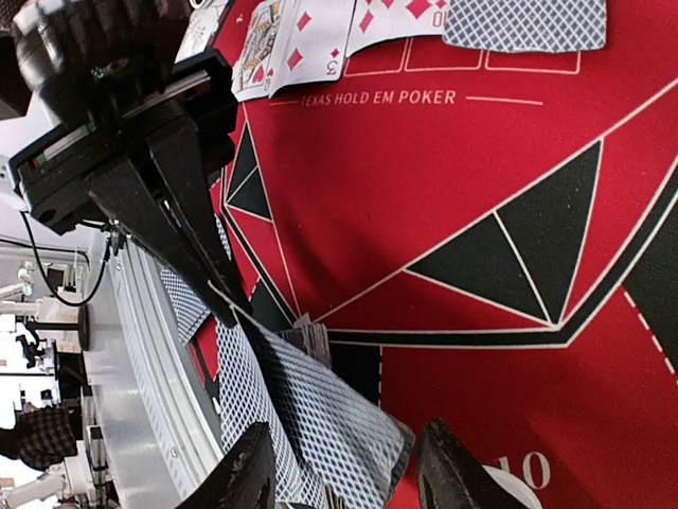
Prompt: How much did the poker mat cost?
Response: The photo can't show what the mat cost.

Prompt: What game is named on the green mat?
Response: The mat is red, and it says Texas Hold Em Poker.

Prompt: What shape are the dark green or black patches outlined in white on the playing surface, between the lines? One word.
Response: Triangles

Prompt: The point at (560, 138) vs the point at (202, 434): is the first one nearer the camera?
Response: yep

